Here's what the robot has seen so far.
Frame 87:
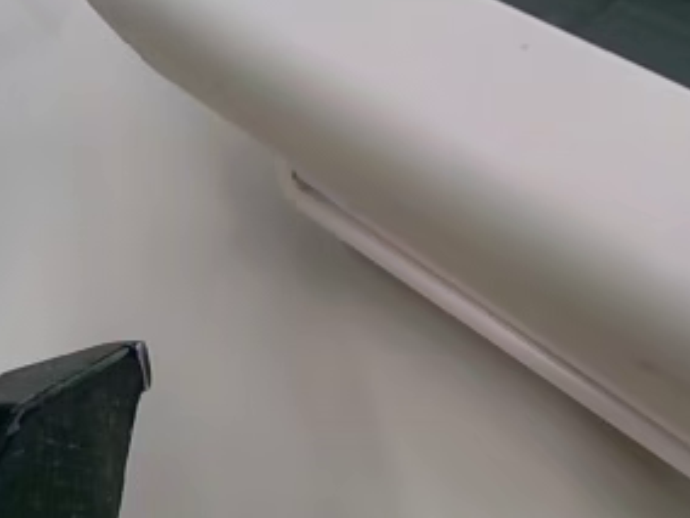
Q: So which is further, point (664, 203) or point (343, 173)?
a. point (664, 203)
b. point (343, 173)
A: b
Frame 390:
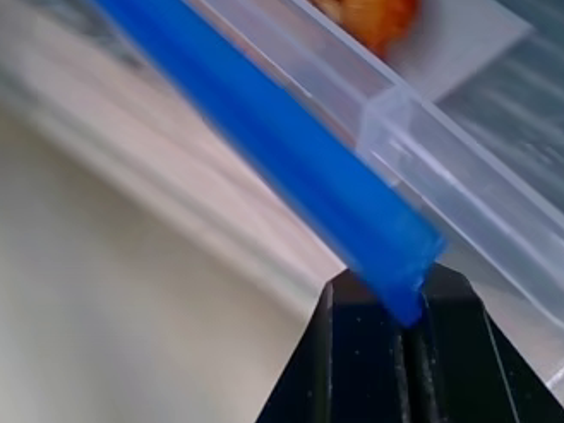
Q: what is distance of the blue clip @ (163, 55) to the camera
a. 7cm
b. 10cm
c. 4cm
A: b
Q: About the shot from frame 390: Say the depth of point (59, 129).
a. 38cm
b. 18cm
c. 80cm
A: b
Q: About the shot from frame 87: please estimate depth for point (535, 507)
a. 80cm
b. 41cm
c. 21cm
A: c
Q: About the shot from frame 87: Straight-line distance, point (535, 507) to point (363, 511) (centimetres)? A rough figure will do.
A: 4cm
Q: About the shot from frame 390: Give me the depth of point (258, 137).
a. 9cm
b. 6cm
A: a
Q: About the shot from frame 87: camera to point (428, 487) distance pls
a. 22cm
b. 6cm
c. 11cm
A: a
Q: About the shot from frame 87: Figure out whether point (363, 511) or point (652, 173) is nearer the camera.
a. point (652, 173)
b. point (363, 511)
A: a
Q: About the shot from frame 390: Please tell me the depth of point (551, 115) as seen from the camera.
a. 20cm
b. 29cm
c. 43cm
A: a
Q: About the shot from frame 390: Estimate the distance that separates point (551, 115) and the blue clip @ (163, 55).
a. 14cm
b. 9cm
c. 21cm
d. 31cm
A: a
